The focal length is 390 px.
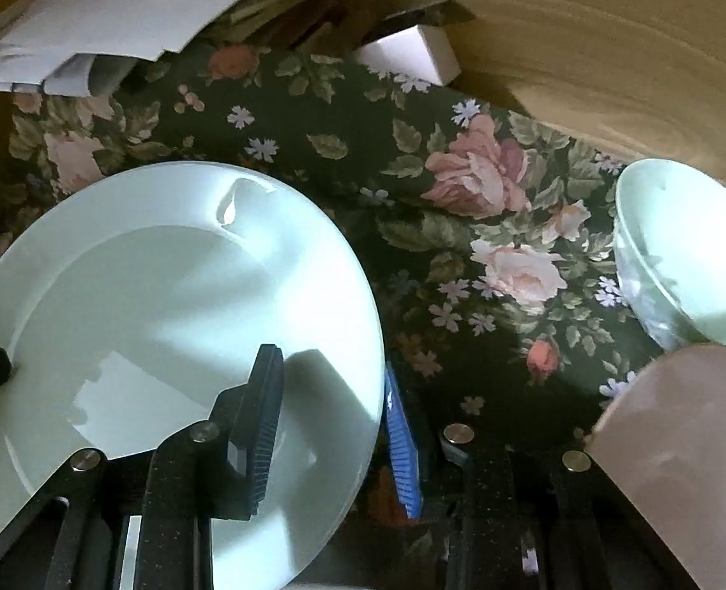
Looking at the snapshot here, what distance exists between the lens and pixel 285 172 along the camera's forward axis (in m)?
0.18

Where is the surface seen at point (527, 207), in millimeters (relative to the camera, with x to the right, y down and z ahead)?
(94, -47, 205)

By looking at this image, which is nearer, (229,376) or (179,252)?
(229,376)

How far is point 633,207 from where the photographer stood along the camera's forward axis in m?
0.20

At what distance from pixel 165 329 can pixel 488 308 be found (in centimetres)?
14.9

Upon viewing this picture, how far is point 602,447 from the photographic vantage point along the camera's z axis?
109mm

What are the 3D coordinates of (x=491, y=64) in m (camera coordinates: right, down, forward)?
(0.084, -0.142, 0.208)

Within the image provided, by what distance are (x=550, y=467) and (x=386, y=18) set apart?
0.20 meters

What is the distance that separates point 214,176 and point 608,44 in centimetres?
23.0

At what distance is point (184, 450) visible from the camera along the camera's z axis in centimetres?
6.9

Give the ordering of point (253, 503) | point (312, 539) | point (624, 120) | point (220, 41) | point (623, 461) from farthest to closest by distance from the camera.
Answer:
1. point (624, 120)
2. point (220, 41)
3. point (623, 461)
4. point (312, 539)
5. point (253, 503)

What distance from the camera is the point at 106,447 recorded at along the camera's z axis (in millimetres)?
118

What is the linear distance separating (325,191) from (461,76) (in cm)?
12.5

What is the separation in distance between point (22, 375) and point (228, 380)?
101mm

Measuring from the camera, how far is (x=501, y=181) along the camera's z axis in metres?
0.19

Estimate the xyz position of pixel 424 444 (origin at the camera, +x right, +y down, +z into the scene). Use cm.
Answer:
(1.3, 3.1, 7.8)

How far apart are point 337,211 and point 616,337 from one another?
0.563 feet

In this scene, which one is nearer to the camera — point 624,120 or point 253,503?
point 253,503

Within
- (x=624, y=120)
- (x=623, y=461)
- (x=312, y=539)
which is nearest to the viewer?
(x=312, y=539)

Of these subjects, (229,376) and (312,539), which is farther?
(229,376)

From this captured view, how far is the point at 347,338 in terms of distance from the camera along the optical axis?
121mm

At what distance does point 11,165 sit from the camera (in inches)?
7.53

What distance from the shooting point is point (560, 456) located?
71 mm
